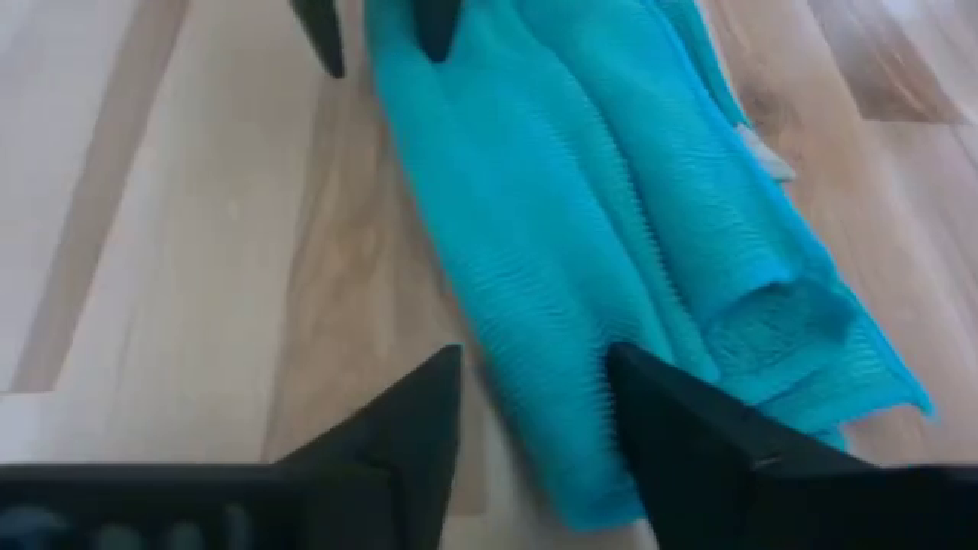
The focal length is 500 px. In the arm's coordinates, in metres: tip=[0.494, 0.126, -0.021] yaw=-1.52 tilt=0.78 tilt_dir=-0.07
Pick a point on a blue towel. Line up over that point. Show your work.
Blue towel: pixel (619, 231)
Going straight down, the gripper lands at: (531, 368)
Gap right in the picture ≈ 0.026 m
Gap up in the picture ≈ 0.038 m
Picture right, in the arm's axes = (cos(yaw), sin(yaw)) = (cos(-1.52), sin(-1.52)) = (0.051, -0.999)
Picture up, in the arm's axes = (-sin(yaw), cos(yaw)) = (0.999, 0.051)
Move = gap right × picture right + gap up × picture up = 0.026 × (0.051, -0.999) + 0.038 × (0.999, 0.051) = (0.039, -0.024) m
Goal = tip + move = (0.494, 0.126) + (0.039, -0.024) = (0.533, 0.102) m
Length of the move = √(0.039² + (-0.024)²) = 0.046 m
Lined up before moving (within 0.02 m)? 0.046 ≥ 0.02, so no
